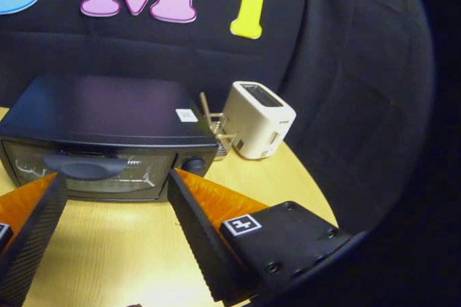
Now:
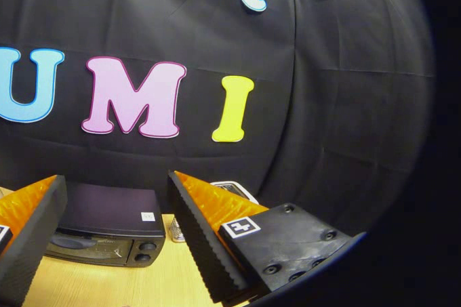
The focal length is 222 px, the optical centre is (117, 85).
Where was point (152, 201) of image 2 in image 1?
[183, 96]
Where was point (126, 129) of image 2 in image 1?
[135, 10]
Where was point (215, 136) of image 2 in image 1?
[234, 28]
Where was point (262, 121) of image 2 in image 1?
[279, 21]
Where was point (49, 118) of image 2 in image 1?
[41, 2]
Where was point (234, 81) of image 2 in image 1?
out of view
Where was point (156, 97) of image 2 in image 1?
out of view
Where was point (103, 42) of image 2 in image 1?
out of view
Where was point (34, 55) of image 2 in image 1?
out of view
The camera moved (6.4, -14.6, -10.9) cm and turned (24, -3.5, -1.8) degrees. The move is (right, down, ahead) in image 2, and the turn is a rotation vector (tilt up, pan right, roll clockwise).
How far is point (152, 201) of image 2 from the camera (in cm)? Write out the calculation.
Match in image 1: (183, 96)
Lens distortion: too large to triangulate
Depth ≈ 48.1 cm
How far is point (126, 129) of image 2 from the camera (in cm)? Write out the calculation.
Match in image 1: (135, 10)
Lens distortion: too large to triangulate
Depth ≈ 78.1 cm
